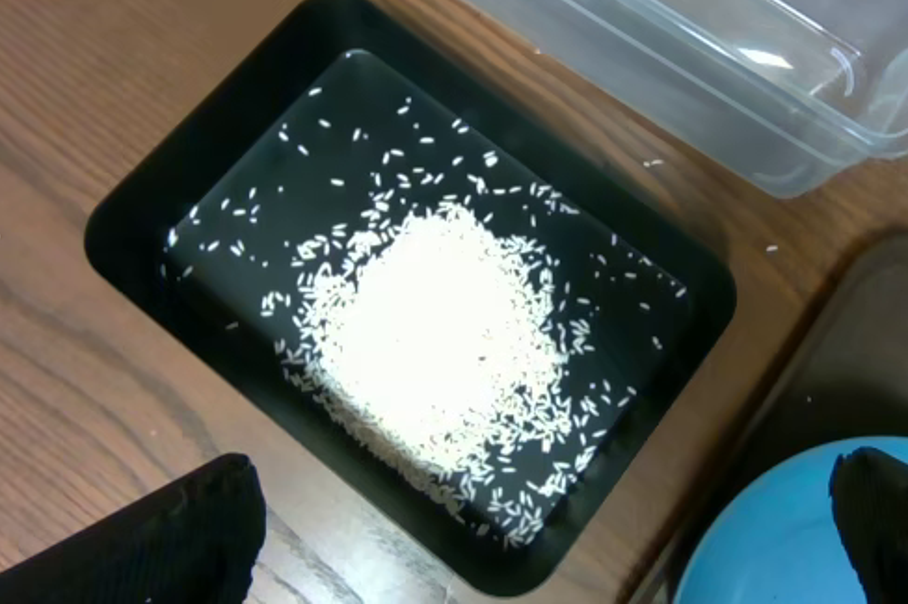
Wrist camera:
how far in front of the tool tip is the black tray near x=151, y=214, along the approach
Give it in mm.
216 mm
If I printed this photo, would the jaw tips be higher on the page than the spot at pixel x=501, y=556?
yes
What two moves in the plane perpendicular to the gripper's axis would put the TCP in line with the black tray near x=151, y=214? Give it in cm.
20.1 cm left / 3.7 cm down
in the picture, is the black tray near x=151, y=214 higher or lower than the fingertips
higher
